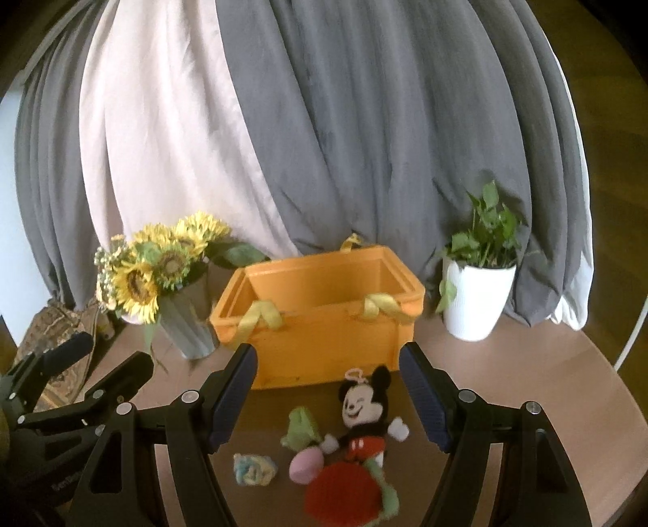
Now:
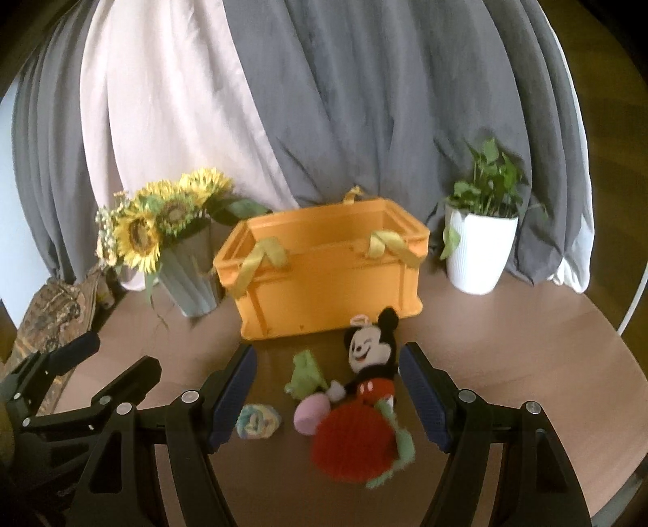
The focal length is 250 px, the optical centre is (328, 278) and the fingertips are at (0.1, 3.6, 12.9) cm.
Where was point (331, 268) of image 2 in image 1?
[326, 328]
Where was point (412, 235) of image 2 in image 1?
[407, 294]
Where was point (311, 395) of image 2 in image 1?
[305, 448]
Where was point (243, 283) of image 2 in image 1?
[239, 340]
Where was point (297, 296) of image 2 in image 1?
[293, 352]
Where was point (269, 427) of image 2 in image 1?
[266, 476]
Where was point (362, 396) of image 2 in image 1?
[353, 452]
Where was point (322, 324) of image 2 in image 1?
[318, 377]
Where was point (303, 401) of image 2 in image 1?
[298, 454]
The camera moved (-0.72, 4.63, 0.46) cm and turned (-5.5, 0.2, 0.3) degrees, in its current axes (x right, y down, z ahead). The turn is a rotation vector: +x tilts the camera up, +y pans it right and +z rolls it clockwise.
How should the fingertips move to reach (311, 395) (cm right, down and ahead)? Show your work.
In image 1: (305, 448)
Lens distortion: too large to triangulate
Depth by eye: about 26.5 cm
Right of the camera: about -1.9 cm
Down from the camera: about 13.4 cm
From the fingertips = (right, down, depth) - fingertips = (-1.9, 13.4, 26.5) - (0.1, 3.6, 12.9) = (-2.0, 9.8, 13.6) cm
Between the fingers? no
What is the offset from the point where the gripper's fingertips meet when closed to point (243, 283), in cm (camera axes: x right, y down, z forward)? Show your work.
In image 1: (239, 340)
Lens distortion: too large to triangulate
Depth by eye: about 30.5 cm
Right of the camera: about -10.8 cm
Down from the camera: about 0.6 cm
From the fingertips = (right, down, depth) - fingertips = (-10.8, 0.6, 30.5) - (0.1, 3.6, 12.9) = (-10.9, -3.0, 17.6) cm
Between the fingers? no
